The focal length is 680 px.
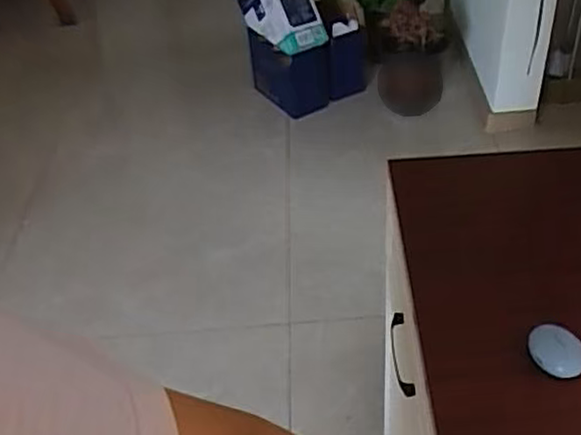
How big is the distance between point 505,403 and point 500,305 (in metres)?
0.121

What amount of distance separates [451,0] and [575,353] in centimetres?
222.4

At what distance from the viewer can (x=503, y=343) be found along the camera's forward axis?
64.5 cm

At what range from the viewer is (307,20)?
6.618 feet

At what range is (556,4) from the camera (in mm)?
2127

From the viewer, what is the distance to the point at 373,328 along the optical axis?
1605 mm

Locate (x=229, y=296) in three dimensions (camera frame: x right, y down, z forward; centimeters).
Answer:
(-15.5, 20.9, 180.4)

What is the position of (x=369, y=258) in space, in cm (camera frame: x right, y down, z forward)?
(21.2, 10.9, 176.2)

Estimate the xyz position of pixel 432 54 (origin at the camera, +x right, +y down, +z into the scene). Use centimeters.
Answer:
(47.1, -53.3, 219.6)

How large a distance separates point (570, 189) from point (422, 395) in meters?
0.312

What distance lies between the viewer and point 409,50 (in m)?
2.190

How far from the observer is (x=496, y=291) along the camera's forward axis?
701 millimetres

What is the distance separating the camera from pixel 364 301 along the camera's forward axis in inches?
65.96

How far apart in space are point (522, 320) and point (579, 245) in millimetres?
141

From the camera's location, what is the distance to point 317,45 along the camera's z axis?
2144 millimetres

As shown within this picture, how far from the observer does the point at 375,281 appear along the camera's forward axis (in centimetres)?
171.3

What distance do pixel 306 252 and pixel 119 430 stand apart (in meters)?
1.567
